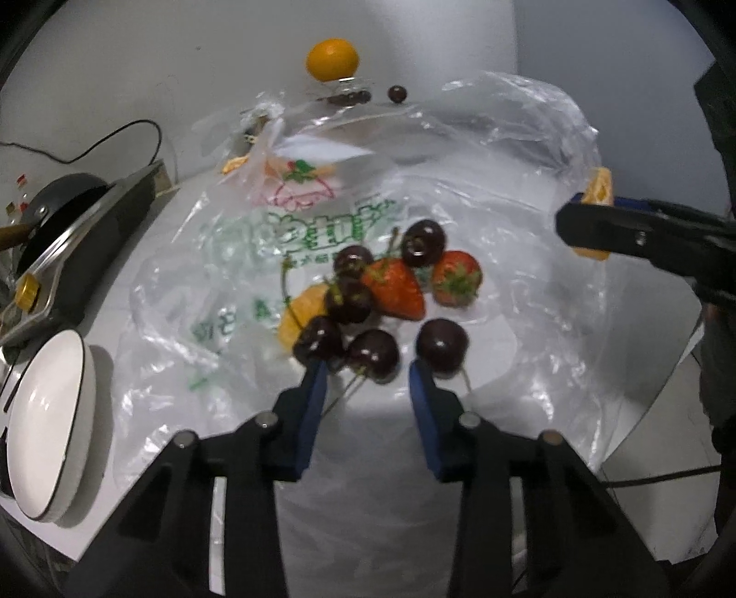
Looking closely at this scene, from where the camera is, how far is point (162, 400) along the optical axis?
0.134 metres

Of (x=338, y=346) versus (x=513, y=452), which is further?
(x=338, y=346)

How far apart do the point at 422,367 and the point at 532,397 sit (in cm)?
6.7

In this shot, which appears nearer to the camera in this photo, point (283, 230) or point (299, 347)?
point (299, 347)

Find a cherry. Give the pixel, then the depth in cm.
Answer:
(372, 354), 12.9 cm

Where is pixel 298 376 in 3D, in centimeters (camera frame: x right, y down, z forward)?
(-3.6, 4.3, 14.5)

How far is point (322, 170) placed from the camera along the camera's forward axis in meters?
0.202

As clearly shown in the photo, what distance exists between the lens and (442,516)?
0.286 feet

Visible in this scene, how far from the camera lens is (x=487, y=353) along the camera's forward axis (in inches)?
5.59

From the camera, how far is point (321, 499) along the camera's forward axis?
9.8 cm

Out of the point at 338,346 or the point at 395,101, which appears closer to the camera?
the point at 338,346

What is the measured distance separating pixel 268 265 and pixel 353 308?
10.7 centimetres

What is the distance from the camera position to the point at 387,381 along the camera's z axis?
5.47 inches

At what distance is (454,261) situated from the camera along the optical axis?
151 millimetres

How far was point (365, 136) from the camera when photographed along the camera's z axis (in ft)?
0.647

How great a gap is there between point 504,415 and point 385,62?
2.299ft

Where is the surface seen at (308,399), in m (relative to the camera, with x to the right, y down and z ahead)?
(-0.020, 0.035, 0.090)

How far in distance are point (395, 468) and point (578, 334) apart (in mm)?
134
